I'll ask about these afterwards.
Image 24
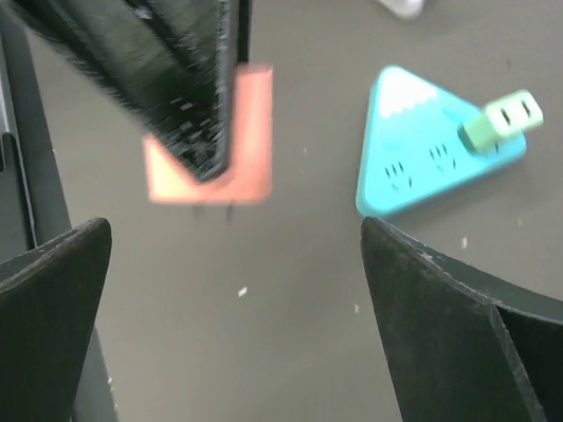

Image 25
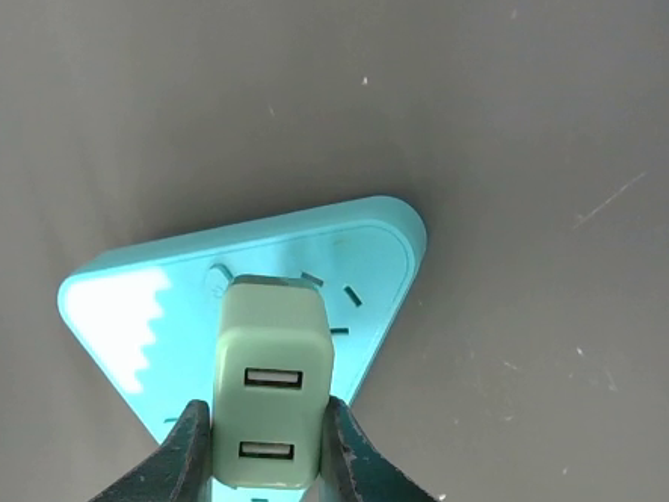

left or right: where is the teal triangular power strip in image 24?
right
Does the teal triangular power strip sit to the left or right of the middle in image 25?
left
